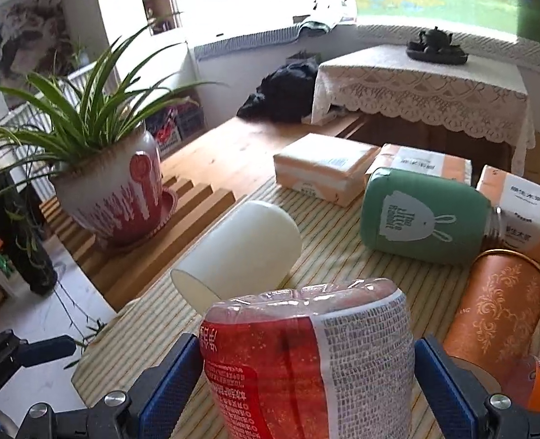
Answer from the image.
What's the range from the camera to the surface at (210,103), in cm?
Approx. 249.0 cm
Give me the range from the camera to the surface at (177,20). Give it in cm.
Approx. 208.8 cm
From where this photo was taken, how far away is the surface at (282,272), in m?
Approx. 0.240 m
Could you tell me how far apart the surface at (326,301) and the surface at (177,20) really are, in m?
Approx. 2.784 m
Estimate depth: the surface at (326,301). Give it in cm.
Approx. 8.5 cm
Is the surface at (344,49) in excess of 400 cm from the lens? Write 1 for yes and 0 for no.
0
